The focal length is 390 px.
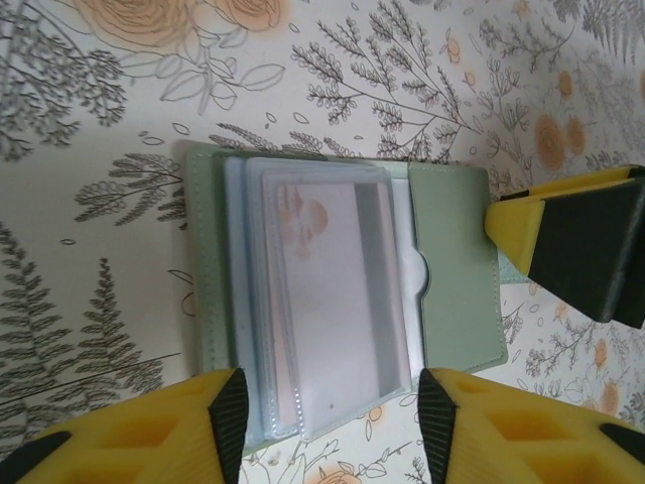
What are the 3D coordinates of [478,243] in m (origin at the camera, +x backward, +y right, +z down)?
(-0.205, 0.080, 0.000)

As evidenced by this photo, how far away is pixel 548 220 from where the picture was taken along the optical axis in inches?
6.57

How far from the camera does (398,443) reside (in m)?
0.176

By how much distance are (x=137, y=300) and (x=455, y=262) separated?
5.63 inches

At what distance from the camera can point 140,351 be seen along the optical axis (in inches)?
4.71

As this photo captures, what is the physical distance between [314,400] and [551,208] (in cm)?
12.5

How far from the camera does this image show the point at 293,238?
140 millimetres

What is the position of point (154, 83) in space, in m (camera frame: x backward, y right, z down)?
(-0.126, -0.055, -0.052)

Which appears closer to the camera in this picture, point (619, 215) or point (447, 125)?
point (619, 215)

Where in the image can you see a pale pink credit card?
[333, 292]

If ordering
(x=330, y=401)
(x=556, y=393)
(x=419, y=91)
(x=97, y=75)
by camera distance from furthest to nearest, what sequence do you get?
1. (x=556, y=393)
2. (x=419, y=91)
3. (x=330, y=401)
4. (x=97, y=75)

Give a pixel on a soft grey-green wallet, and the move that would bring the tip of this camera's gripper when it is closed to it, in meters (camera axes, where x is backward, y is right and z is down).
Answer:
(459, 262), offset (-0.103, 0.065, -0.024)

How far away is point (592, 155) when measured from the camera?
305 mm

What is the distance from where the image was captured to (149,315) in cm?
12.2

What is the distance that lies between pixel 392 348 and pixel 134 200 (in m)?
0.111

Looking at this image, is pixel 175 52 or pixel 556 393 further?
pixel 556 393

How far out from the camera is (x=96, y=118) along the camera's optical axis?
11.6 cm

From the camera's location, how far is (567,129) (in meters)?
0.285

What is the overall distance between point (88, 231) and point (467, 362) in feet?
0.583
